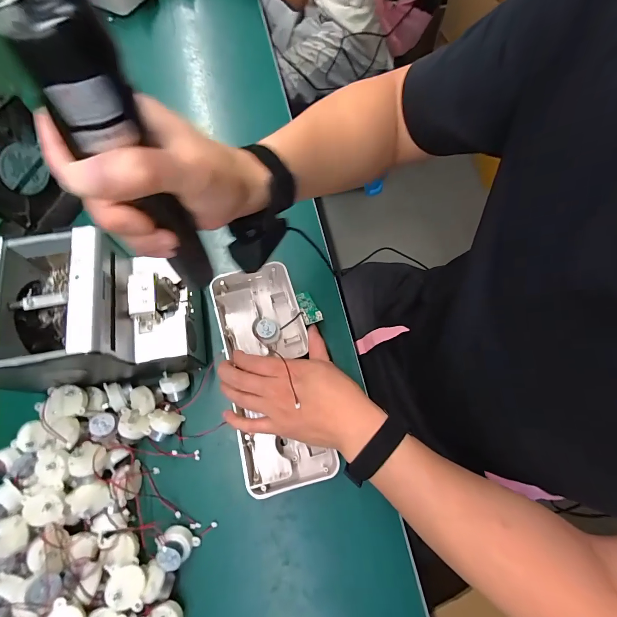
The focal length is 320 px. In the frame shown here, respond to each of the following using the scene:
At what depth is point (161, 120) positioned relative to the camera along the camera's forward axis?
182 millimetres

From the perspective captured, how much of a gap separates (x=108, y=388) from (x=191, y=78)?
0.553m

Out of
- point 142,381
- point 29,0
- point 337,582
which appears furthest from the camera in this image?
point 142,381

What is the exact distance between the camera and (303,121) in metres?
0.286

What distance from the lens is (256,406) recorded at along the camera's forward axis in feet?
1.078

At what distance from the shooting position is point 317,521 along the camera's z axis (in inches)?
13.87

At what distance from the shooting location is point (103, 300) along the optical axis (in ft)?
0.946

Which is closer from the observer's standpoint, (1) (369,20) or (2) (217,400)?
(2) (217,400)

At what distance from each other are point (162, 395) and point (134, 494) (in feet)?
0.334

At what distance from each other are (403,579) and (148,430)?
0.326 metres

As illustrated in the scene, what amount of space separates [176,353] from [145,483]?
155 mm

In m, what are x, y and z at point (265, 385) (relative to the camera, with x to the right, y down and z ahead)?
(-0.043, 0.078, 0.324)

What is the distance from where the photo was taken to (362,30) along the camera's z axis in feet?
2.652

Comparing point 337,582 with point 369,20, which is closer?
point 337,582

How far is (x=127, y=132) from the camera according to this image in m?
0.150

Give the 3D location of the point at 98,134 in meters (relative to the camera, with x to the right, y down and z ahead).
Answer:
(-0.096, -0.080, 0.146)

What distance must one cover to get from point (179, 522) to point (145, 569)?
45mm

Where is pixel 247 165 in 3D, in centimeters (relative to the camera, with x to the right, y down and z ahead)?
(-4.4, -10.2, 22.8)

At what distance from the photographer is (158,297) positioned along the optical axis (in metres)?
0.337

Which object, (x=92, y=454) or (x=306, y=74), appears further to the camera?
(x=306, y=74)

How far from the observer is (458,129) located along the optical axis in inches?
11.10

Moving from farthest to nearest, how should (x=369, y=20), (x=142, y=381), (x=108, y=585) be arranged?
(x=369, y=20) → (x=142, y=381) → (x=108, y=585)

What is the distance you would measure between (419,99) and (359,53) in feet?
2.400
